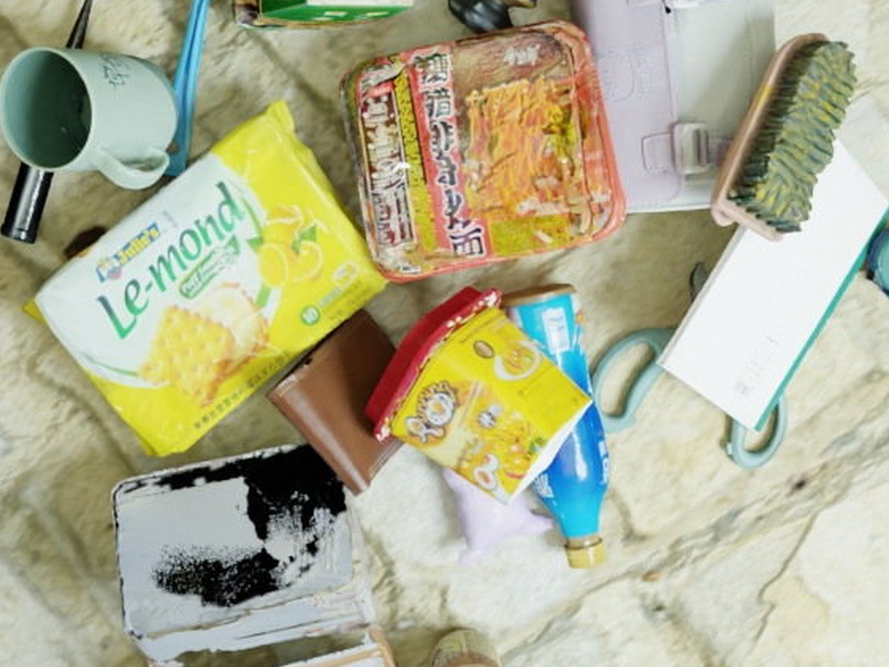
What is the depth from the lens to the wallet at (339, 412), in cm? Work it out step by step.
Edges: (311, 349), (399, 448)
Real size across the line of sight ≈ 9.8 cm
Size in pixels = √((399 - 311)² + (448 - 349)²) = 132 px
Focal length ≈ 1450 px
Depth = focal length · real size / size in pixels = 1450 · 9.8 / 132 = 107.7 cm
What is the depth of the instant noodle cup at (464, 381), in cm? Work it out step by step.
Edges: (404, 339), (559, 448)
Real size across the line of sight ≈ 13.6 cm
Size in pixels = √((559 - 404)² + (448 - 339)²) = 189 px
Depth = focal length · real size / size in pixels = 1450 · 13.6 / 189 = 104.3 cm
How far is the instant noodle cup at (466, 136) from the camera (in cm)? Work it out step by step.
Edges: (358, 176), (609, 123)
Real size across the line of sight ≈ 18.5 cm
Size in pixels = √((609 - 358)² + (176 - 123)²) = 257 px
Depth = focal length · real size / size in pixels = 1450 · 18.5 / 257 = 104.4 cm
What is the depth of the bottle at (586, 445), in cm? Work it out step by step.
Edges: (542, 285), (589, 568)
Real size across the line of sight ≈ 22.0 cm
Size in pixels = √((589 - 542)² + (568 - 285)²) = 287 px
Depth = focal length · real size / size in pixels = 1450 · 22.0 / 287 = 111.1 cm
